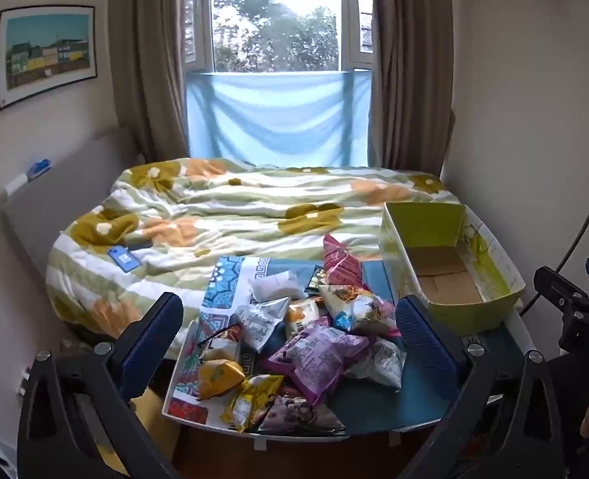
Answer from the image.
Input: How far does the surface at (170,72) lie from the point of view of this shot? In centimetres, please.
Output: about 108.7 cm
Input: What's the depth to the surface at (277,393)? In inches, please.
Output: about 11.8 in
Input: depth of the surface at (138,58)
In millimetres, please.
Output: about 1001 mm
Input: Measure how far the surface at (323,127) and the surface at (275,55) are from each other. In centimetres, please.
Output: about 57.3 cm
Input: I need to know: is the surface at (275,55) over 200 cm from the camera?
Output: no
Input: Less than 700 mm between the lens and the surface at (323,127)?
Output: no
